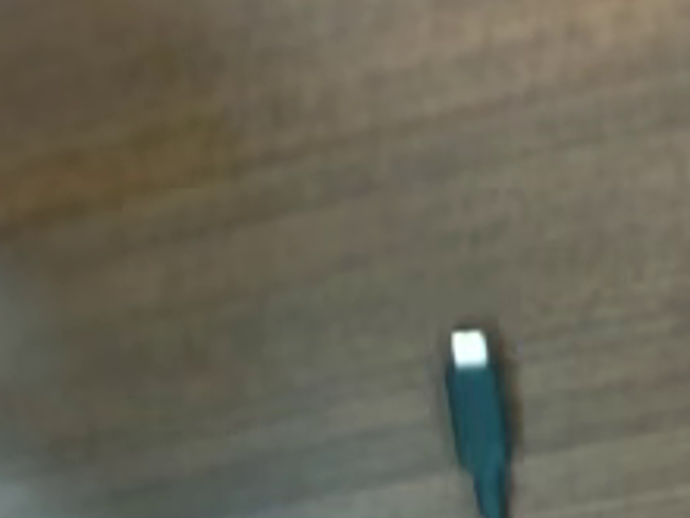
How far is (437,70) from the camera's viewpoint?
0.721 ft

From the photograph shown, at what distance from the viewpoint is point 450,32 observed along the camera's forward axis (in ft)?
0.717

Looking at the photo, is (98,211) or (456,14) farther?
(98,211)

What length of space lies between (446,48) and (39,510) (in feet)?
0.475

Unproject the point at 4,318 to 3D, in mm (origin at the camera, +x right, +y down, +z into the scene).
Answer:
(-77, 14, 250)

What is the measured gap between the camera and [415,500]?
0.231m

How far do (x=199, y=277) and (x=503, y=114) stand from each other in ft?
0.253

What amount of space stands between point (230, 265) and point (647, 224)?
0.093 m

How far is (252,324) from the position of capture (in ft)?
0.773

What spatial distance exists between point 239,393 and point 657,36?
12.1cm

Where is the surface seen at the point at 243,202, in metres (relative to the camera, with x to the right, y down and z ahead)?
(-0.021, -0.012, 0.233)

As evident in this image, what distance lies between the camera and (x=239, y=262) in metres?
0.235

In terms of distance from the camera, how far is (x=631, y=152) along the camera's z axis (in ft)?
0.694

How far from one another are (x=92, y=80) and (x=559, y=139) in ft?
0.339

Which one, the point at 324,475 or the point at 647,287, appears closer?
the point at 647,287

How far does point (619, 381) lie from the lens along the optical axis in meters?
0.217

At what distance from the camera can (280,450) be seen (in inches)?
9.33

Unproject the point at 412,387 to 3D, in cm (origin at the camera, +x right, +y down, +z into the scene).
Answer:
(1.6, 2.9, 22.8)

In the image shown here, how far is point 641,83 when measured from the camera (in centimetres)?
21.0

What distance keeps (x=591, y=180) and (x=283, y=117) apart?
0.068 meters

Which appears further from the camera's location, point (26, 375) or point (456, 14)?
point (26, 375)
